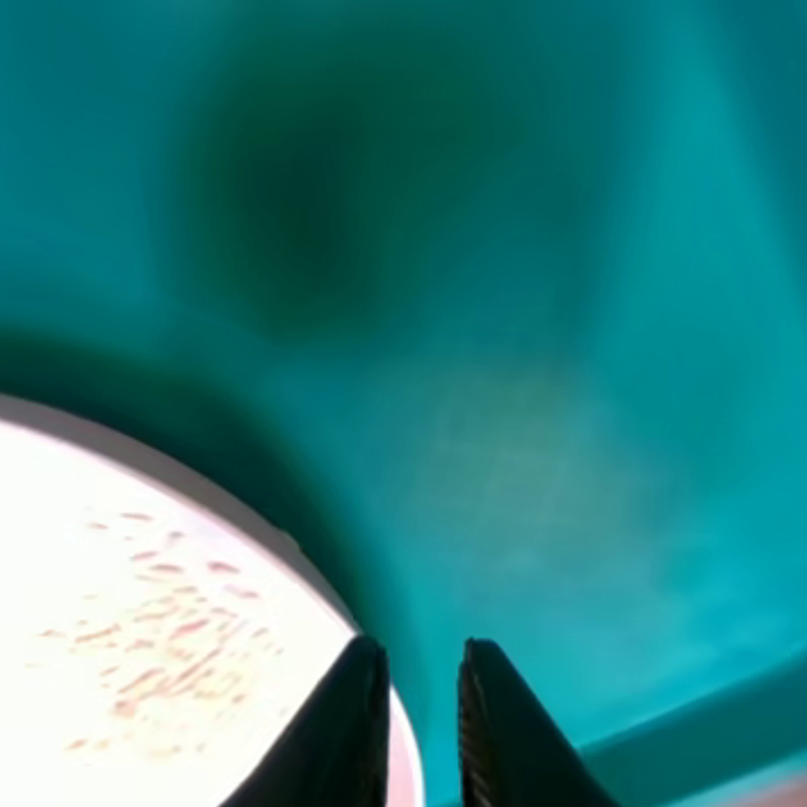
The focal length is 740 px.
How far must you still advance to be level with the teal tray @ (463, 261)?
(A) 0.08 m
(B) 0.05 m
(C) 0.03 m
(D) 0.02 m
(B)
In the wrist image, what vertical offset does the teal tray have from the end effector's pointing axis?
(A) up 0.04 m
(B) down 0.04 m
(A)
